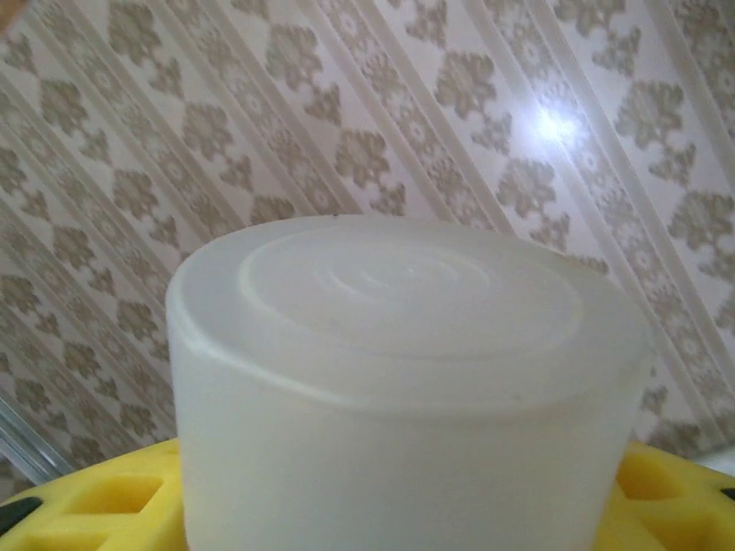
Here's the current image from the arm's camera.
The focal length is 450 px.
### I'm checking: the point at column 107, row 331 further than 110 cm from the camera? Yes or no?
no

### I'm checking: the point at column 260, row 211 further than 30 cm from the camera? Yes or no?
yes

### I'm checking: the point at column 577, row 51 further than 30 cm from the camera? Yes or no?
yes

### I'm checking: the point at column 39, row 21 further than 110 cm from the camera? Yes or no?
no

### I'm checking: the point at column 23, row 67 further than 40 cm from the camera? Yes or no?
yes

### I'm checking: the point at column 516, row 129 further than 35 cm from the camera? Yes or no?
yes

